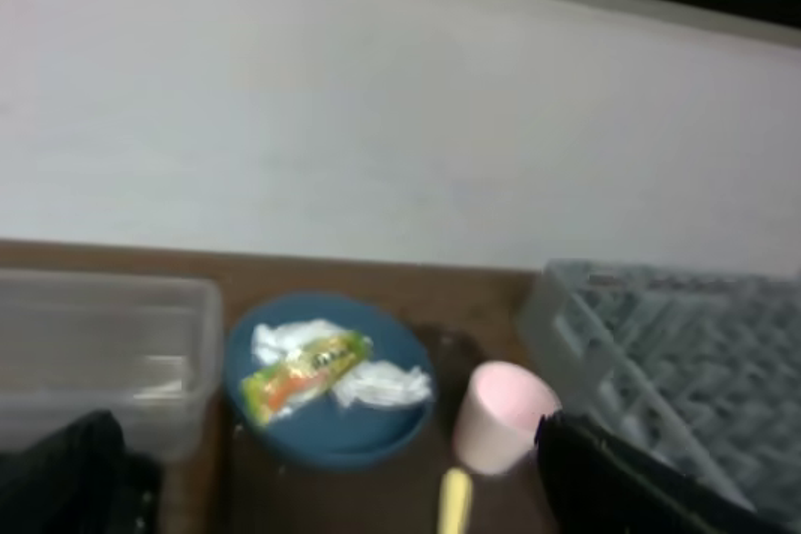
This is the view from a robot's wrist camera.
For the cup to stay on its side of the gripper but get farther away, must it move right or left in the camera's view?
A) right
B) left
A
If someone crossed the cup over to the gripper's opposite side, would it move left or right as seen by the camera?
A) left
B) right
A
